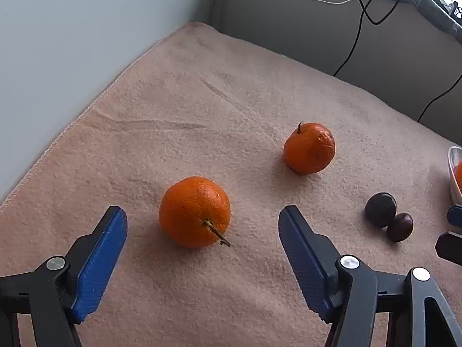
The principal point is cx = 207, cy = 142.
Tell me the x, y and z of the stemmed tangerine as seen from the camera, in mm, with x forward, y left, z up.
(123, 4, -34)
